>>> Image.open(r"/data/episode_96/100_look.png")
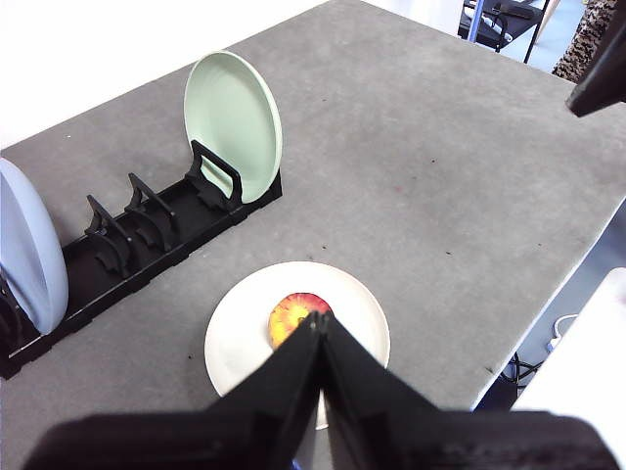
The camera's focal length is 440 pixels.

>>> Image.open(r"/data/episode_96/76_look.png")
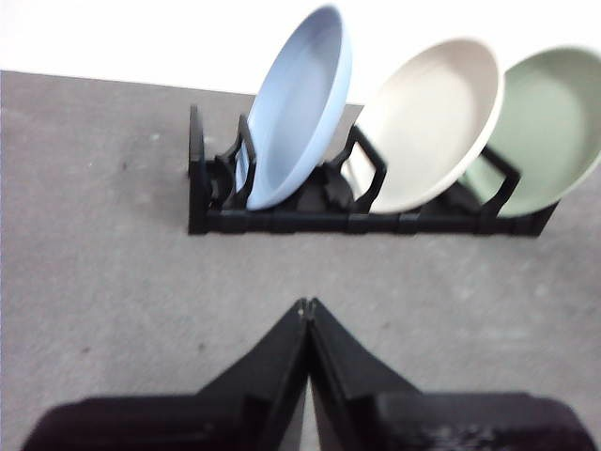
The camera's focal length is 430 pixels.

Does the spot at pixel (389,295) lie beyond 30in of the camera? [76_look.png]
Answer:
no
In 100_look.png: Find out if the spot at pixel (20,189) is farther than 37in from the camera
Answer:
no
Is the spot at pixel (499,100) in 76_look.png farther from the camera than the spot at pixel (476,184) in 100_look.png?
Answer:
no
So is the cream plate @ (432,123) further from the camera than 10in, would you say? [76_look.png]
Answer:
yes
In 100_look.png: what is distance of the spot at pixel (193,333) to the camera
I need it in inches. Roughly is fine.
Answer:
21in
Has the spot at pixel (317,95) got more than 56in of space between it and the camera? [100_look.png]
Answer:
no
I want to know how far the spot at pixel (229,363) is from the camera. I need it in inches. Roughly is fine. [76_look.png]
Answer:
12in
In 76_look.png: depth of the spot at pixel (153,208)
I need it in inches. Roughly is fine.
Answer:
17in
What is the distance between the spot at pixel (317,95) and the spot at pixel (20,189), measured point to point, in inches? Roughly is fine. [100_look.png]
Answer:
22in
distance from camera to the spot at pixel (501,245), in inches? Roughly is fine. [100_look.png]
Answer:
24in
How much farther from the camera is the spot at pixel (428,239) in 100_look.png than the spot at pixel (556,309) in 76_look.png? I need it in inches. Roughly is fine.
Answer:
8in
